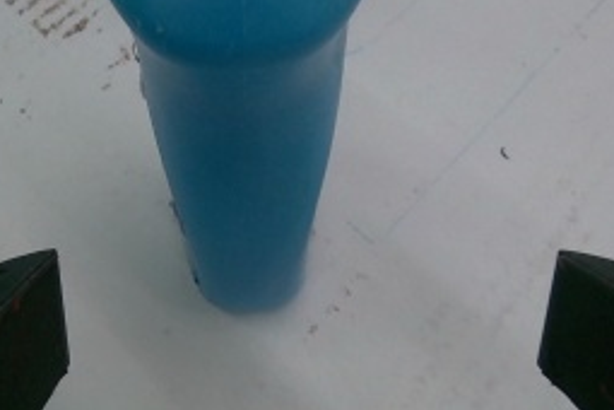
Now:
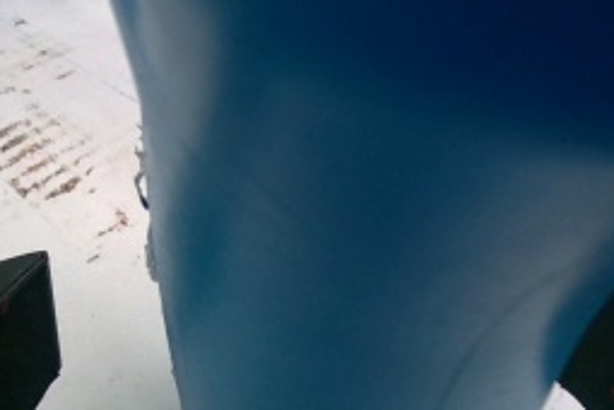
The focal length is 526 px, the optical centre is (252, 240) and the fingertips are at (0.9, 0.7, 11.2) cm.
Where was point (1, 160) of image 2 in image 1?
[21, 3]
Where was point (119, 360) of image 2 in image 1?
[131, 160]
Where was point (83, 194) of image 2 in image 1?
[92, 33]
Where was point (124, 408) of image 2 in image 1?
[136, 190]
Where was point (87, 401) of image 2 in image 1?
[111, 185]
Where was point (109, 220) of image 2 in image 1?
[116, 55]
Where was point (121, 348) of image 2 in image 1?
[132, 152]
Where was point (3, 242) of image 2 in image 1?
[36, 74]
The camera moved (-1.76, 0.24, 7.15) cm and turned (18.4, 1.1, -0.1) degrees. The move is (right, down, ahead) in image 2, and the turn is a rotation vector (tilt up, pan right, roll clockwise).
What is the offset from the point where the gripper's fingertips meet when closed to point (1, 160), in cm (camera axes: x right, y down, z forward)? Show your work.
In image 1: (21, 3)
Lens distortion: small
Without the rotation = (21, 3) rotated by (-18.4, -1.1, 0.1) degrees = (29, 185)
Shift in x = 29 - 1 = 28 px
Pixels from centre = 29 - 252 = -223 px
Depth = (focal length * move right - pixels from centre * move ahead) / shift = (526 * (-1.76) - (-223) * 7.15) / 28 = (-925.76 - (-1594.45)) / 28 = 668.69 / 28 = 23.9 cm
Right of the camera = (x - centre x) * depth / focal length = (1 - 252) * 23.9 / 526 = -11.4 cm
Down from the camera = (y - centre y) * depth / focal length = (160 - 240) * 23.9 / 526 = -3.6 cm
From the fingertips = (right, down, depth) - fingertips = (-11.4, -3.6, 23.9) - (0.9, 0.7, 11.2) = (-12.3, -4.3, 12.7) cm
Between the fingers? no
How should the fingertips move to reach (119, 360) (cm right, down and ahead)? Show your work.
In image 1: (131, 160)
Lens distortion: small
Without the rotation = (131, 160) rotated by (-18.4, -1.1, 0.1) degrees = (120, 330)
Shift in y = 330 - 360 = -30 px
Pixels from centre = 330 - 240 = 90 px
Depth = (focal length * move down - pixels from centre * move ahead) / shift = (526 * 0.24 - 90 * 7.15) / (-30) = (126.24 - 643.5) / (-30) = -517.26 / (-30) = 17.2 cm
Right of the camera = (x - centre x) * depth / focal length = (119 - 252) * 17.2 / 526 = -4.3 cm
Down from the camera = (y - centre y) * depth / focal length = (360 - 240) * 17.2 / 526 = 3.9 cm
From the fingertips = (right, down, depth) - fingertips = (-4.3, 3.9, 17.2) - (0.9, 0.7, 11.2) = (-5.2, 3.2, 6.0) cm
Between the fingers? no
